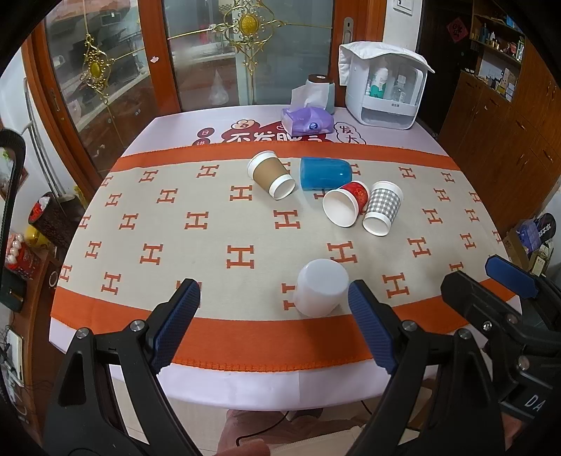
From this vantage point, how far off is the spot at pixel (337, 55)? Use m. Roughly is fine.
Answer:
0.63 m
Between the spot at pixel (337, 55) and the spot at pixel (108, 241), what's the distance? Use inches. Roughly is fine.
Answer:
38 in
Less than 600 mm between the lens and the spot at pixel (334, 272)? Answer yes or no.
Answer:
yes
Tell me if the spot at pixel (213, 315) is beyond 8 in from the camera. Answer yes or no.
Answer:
yes
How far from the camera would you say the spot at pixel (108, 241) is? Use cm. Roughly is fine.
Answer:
39 cm
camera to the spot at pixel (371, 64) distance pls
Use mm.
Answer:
515 mm
